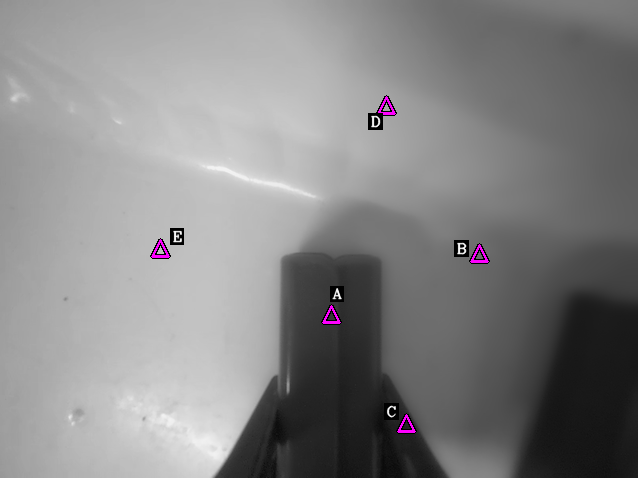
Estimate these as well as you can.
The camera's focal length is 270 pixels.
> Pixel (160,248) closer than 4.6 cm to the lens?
No.
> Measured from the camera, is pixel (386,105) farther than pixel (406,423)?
Yes.
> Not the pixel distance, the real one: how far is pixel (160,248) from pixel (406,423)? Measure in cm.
9.7
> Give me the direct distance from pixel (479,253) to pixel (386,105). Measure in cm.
6.0
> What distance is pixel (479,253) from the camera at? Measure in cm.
9.4
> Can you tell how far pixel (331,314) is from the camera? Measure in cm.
7.5
